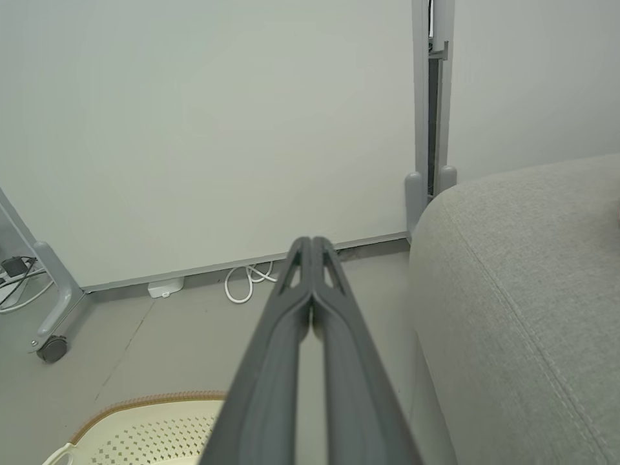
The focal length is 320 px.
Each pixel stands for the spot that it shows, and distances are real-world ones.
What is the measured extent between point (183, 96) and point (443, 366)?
0.644m

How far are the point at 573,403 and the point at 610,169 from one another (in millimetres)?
316

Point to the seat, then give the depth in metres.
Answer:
[547,290], 0.250 metres

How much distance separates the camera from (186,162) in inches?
27.39

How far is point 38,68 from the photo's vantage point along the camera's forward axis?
585 mm

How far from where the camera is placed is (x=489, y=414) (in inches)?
9.94

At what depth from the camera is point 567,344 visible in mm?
214

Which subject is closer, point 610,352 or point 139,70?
point 610,352

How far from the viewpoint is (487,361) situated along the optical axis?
0.863 ft

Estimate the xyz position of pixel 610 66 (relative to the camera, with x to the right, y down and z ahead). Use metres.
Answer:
(0.610, -0.338, 0.597)

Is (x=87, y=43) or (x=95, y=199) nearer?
(x=87, y=43)

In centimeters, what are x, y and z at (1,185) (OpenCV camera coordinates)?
(-71.8, -10.9, 71.1)

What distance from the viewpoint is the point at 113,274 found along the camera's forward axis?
33.71 inches

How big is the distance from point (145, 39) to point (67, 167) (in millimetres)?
342

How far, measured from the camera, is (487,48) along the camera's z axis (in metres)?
0.588

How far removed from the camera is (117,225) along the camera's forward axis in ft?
2.539

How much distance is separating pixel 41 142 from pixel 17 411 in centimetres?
58.8

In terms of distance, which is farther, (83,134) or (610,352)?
(83,134)
